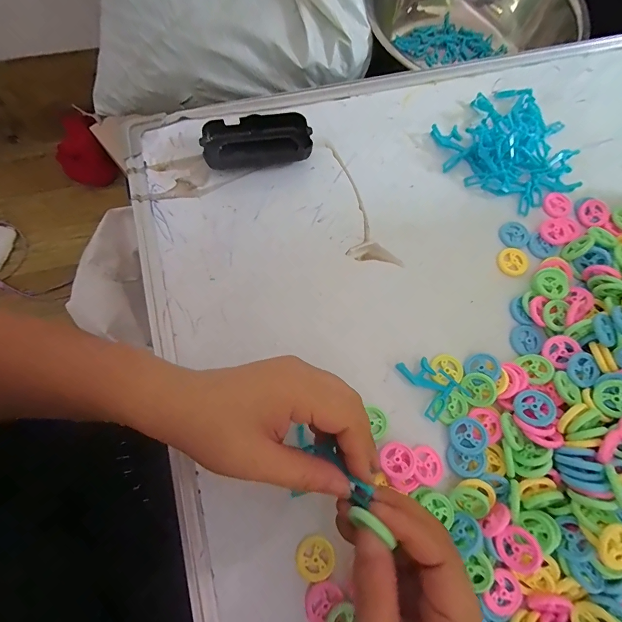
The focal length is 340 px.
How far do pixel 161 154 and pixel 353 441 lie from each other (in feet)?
1.136

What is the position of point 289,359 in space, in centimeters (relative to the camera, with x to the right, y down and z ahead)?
(-1.4, 3.3, 22.8)

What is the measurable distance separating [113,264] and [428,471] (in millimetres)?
555

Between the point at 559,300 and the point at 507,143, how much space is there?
0.172m

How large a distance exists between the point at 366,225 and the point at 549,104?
0.294 meters

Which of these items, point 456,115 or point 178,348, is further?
point 456,115

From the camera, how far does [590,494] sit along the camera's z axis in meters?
0.248

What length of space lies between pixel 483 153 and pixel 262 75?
37.0cm

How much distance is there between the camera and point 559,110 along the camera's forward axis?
41.4 cm

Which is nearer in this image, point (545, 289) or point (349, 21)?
point (545, 289)

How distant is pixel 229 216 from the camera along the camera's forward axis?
13.66 inches

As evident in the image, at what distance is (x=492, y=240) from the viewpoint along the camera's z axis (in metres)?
0.354

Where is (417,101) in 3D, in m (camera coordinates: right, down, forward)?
(0.127, -0.250, 0.401)

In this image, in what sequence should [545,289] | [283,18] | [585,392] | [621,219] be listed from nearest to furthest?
[585,392] → [545,289] → [621,219] → [283,18]

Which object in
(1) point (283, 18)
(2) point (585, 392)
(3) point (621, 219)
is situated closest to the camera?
(2) point (585, 392)

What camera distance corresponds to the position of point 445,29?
70.4 cm

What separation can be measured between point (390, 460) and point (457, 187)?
11.55 inches

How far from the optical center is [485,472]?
0.902 feet

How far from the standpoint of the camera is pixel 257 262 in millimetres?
337

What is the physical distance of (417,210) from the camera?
1.204 ft

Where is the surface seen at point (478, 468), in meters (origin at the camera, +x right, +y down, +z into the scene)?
(0.138, 0.130, 0.276)

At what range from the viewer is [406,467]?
272 mm

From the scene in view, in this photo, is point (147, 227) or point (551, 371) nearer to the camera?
point (551, 371)
